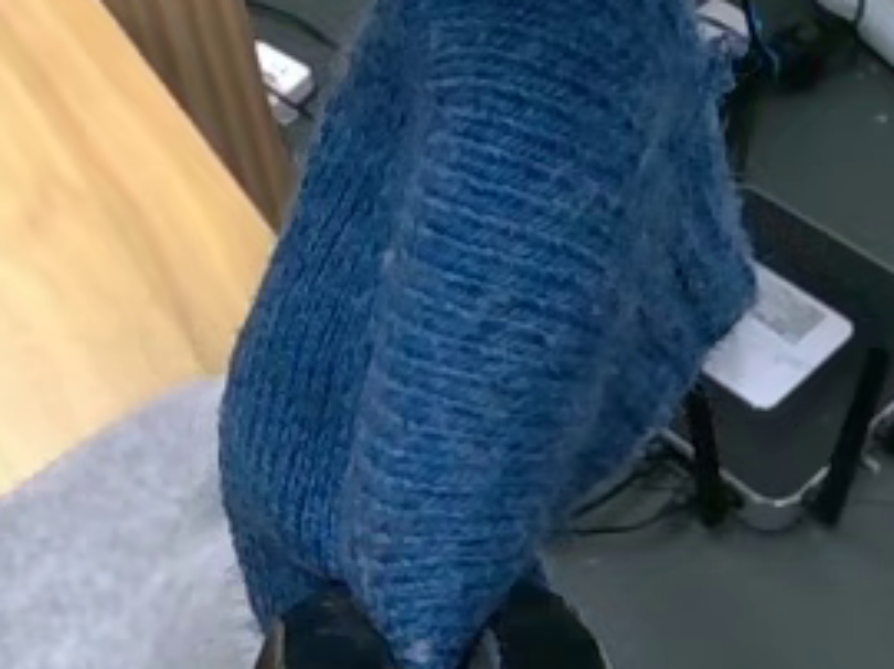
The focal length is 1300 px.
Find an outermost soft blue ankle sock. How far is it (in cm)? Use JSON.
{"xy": [508, 273], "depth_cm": 8.2}
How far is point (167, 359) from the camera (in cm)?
31.1
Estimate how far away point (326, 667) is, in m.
0.081
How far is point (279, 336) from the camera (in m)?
0.100
